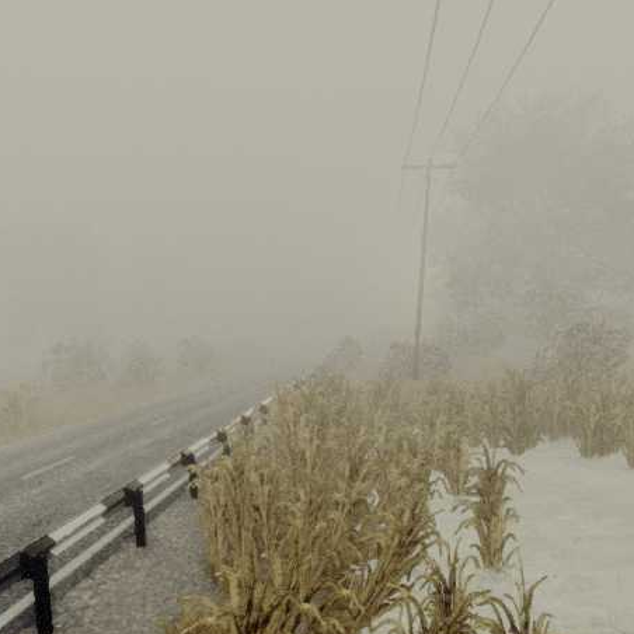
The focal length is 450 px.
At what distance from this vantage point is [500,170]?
1170 inches

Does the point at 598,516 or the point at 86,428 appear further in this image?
the point at 86,428

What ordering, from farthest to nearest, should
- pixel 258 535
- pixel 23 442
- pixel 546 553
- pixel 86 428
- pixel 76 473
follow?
pixel 86 428 > pixel 23 442 > pixel 76 473 > pixel 546 553 > pixel 258 535

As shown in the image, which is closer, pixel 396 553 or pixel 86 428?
pixel 396 553

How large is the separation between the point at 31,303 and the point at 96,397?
2806 centimetres

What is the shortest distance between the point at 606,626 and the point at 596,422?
6.20 meters

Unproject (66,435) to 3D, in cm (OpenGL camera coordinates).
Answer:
(-828, -401, -1464)

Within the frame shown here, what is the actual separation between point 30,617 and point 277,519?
3.08m

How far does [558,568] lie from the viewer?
669 centimetres

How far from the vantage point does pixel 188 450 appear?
904cm

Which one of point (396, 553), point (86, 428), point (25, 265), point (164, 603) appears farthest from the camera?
point (25, 265)

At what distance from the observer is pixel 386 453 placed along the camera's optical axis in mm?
9719

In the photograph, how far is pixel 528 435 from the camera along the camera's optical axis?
1153cm

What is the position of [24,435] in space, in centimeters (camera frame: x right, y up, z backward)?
(-1050, -435, -1590)

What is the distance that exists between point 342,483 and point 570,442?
29.2ft

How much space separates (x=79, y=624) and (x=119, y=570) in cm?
116

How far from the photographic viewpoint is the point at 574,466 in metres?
10.6

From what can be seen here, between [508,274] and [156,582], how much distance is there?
28.9m

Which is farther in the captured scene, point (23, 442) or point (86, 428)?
point (86, 428)

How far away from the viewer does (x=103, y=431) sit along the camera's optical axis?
48.5ft
